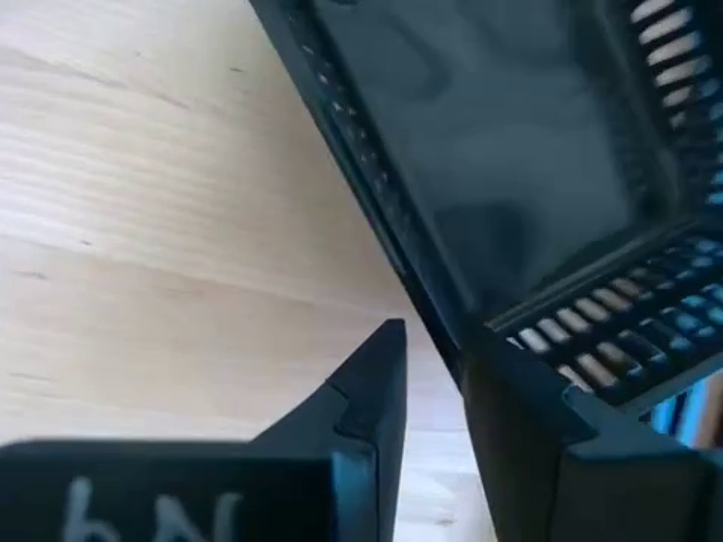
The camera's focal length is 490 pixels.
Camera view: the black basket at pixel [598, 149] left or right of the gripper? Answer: Right, no doubt.
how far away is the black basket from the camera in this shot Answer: The camera is 16.4 cm from the black basket.
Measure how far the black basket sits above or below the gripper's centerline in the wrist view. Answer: Roughly 3.6 cm up.
